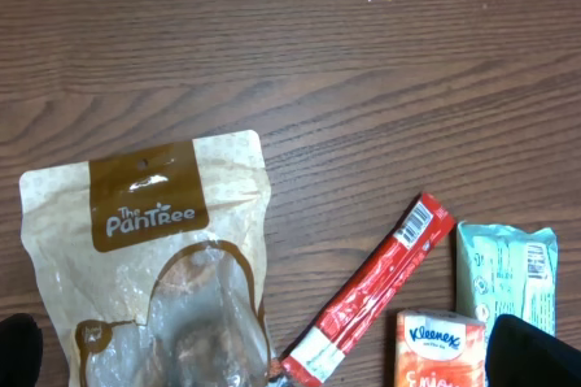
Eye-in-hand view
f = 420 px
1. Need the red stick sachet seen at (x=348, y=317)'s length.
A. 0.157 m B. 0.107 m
A
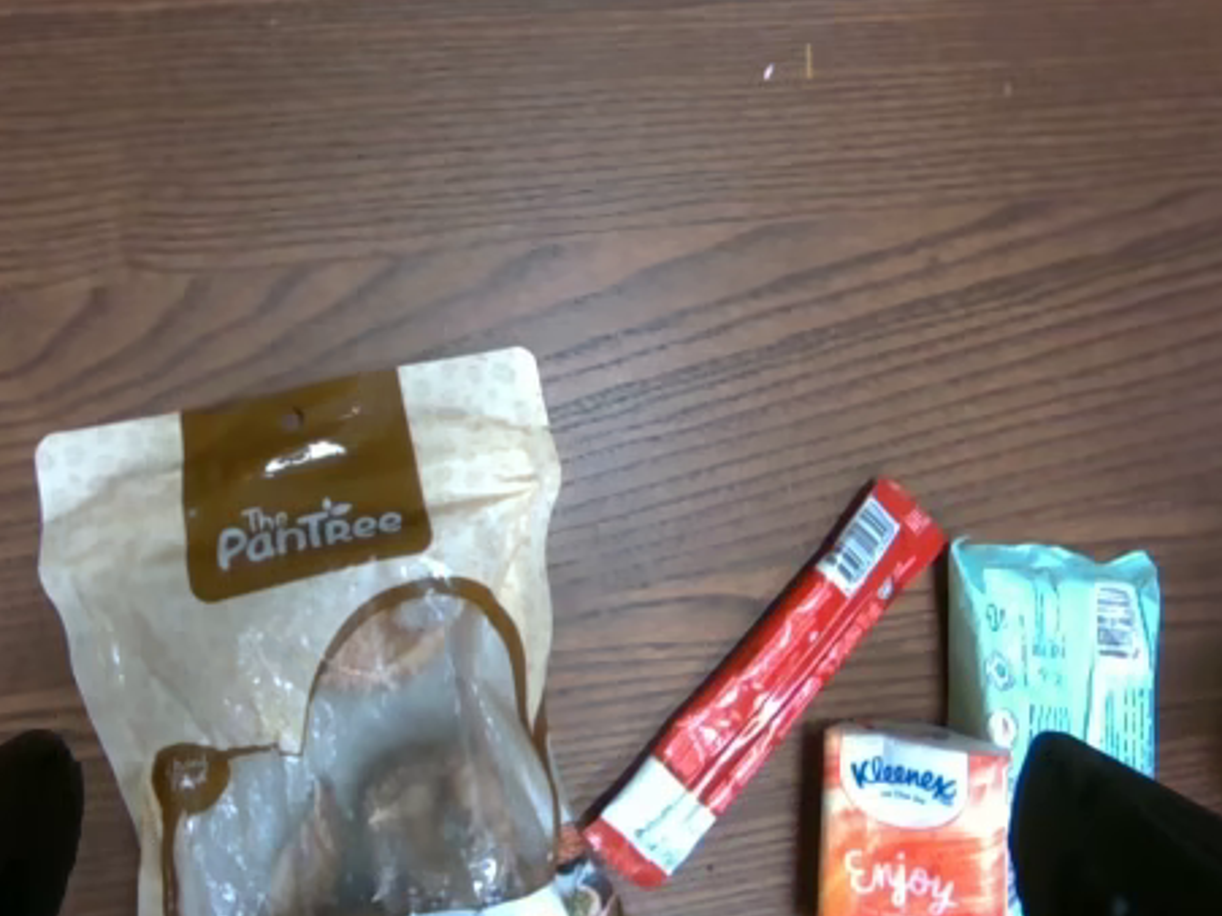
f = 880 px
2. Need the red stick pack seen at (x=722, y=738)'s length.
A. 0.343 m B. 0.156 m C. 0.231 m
B
